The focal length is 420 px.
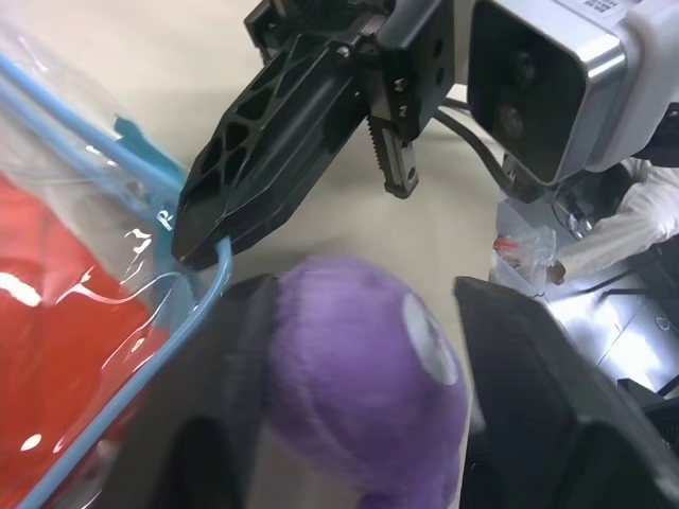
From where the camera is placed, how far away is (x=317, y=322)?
0.088 meters

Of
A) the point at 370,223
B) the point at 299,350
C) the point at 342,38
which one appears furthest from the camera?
the point at 370,223

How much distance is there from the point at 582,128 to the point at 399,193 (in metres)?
0.070

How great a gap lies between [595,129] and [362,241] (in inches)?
4.35

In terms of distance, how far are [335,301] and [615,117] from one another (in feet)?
0.262

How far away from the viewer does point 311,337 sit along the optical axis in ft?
0.279

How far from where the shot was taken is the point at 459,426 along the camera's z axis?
102mm

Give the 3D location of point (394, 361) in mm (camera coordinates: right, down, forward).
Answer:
(12, 23, 91)

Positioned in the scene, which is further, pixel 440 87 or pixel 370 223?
pixel 370 223

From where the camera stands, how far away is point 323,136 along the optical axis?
11.3 centimetres

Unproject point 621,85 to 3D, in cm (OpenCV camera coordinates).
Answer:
(6.3, -3.8, 9.1)

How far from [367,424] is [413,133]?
0.081 metres

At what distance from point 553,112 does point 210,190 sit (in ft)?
0.291

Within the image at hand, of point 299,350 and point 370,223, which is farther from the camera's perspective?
point 370,223

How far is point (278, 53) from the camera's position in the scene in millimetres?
122

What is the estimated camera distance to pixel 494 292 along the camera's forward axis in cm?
9.2

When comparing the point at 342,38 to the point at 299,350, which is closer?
the point at 299,350

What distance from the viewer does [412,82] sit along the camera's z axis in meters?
0.110

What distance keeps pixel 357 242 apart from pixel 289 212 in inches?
3.27

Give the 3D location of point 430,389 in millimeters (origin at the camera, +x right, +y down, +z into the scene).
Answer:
(21, 30, 95)

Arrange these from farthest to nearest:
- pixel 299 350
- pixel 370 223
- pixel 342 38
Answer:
pixel 370 223
pixel 342 38
pixel 299 350

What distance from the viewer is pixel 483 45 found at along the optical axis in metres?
0.104

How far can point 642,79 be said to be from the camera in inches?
3.56
